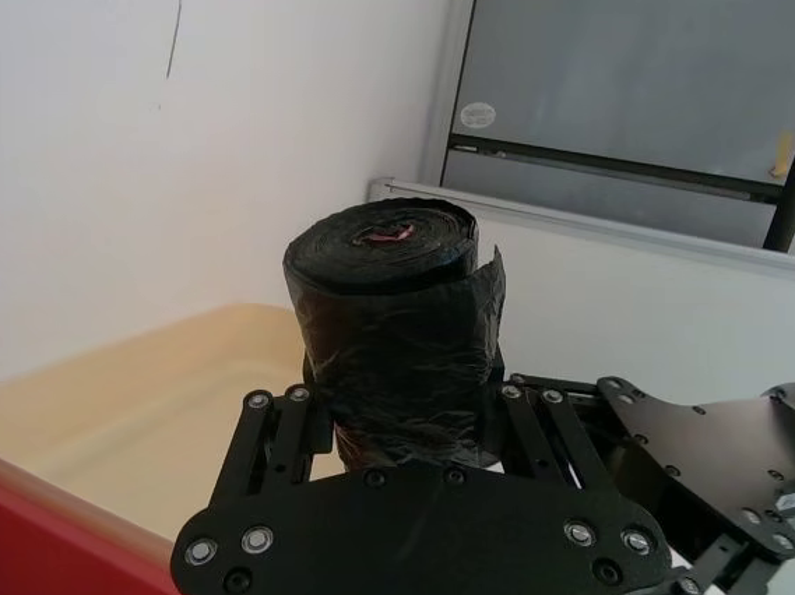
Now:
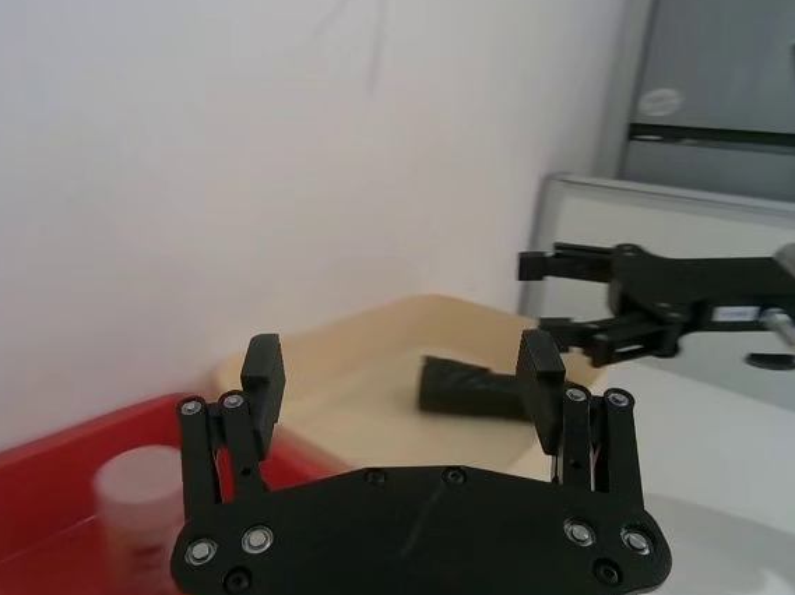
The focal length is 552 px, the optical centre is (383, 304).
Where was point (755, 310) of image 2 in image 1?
moved
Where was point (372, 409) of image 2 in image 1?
[178, 439]
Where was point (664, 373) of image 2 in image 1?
hidden
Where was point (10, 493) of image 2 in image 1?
out of view
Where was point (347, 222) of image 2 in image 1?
[141, 223]
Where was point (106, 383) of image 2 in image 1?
out of view
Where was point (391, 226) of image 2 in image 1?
[199, 229]
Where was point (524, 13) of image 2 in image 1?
[346, 8]
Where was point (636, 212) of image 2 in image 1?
hidden
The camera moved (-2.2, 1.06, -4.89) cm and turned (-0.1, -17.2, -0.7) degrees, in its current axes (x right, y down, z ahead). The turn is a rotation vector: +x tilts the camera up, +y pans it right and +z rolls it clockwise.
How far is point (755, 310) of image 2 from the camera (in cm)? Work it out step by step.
Match in image 1: it moved, so can't triangulate
Depth ≈ 29.4 cm
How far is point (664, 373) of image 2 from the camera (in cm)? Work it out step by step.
Match in image 1: hidden, so can't triangulate
Depth ≈ 77.6 cm
